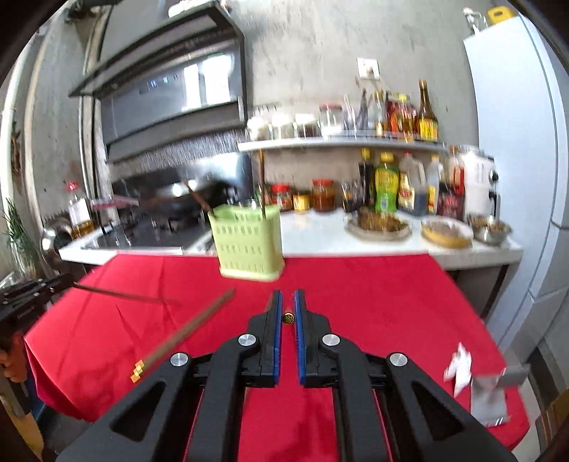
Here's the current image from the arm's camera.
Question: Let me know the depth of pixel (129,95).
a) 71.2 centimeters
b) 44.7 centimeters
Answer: a

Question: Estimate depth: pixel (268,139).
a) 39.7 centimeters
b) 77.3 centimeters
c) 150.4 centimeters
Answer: b

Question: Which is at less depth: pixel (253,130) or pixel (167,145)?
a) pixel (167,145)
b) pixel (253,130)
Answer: b

